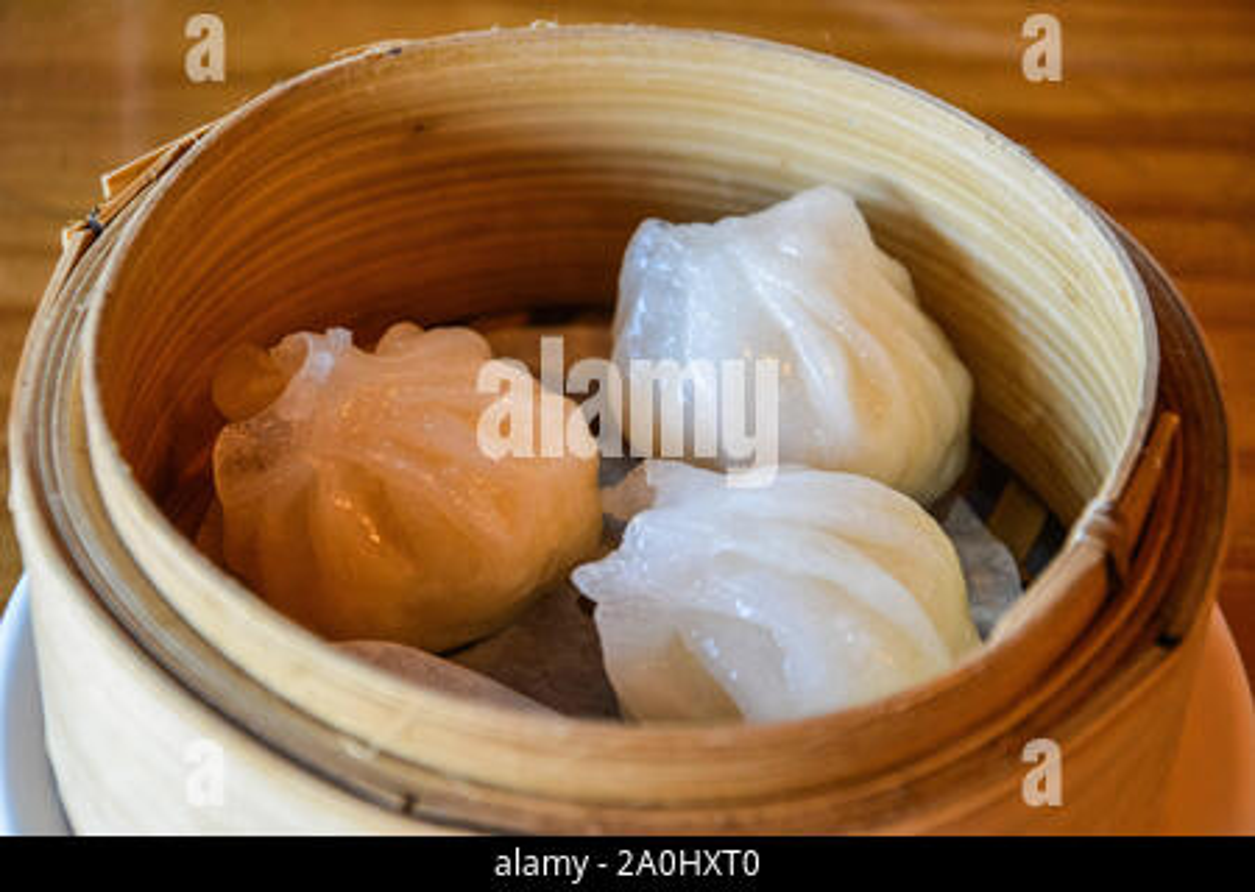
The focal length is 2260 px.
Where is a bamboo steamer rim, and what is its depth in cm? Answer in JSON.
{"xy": [587, 728], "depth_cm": 25.3}
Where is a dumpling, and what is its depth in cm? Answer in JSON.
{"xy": [773, 597], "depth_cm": 32.4}
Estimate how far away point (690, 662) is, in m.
0.328
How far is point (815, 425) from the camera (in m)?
0.366
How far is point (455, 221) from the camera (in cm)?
39.2
